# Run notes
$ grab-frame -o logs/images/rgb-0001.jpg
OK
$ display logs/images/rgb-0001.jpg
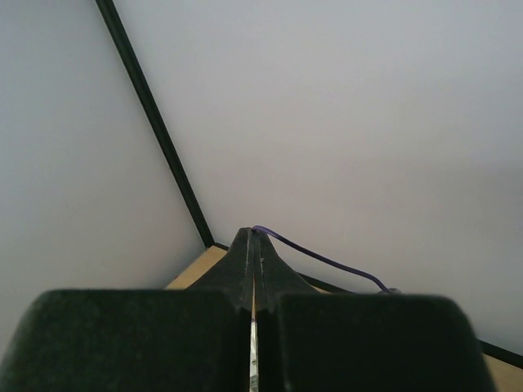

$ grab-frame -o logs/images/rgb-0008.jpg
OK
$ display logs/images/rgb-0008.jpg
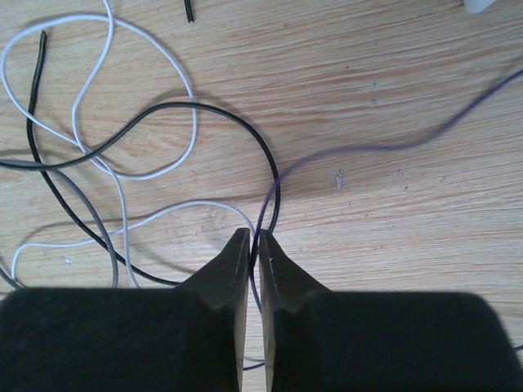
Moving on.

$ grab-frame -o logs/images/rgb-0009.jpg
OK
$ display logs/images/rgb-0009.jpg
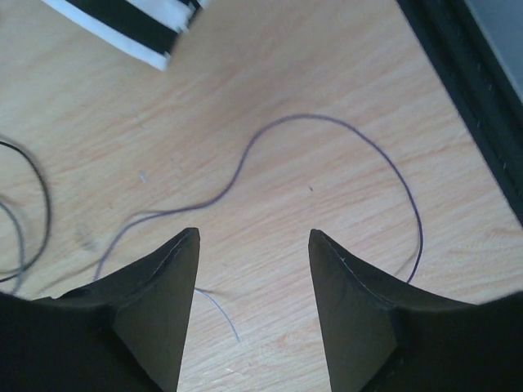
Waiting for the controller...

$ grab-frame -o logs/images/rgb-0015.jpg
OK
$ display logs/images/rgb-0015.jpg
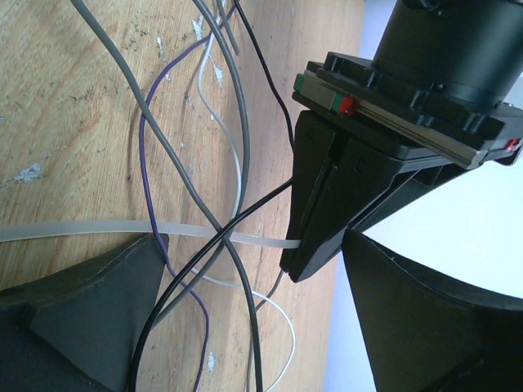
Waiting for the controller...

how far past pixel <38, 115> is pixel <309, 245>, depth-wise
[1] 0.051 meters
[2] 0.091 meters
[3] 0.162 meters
1
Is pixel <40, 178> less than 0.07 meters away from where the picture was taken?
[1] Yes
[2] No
2
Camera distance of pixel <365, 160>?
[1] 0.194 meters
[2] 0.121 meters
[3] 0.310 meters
2
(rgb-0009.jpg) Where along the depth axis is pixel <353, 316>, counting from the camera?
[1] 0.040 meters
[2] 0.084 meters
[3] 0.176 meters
2
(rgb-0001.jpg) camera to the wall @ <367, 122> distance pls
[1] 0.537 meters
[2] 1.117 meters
1
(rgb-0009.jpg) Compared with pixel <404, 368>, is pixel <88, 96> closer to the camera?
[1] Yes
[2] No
2
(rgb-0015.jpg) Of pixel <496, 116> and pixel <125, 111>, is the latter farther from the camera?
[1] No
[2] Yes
2
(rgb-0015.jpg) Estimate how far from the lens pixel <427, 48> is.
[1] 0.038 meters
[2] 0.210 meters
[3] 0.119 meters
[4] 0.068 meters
3
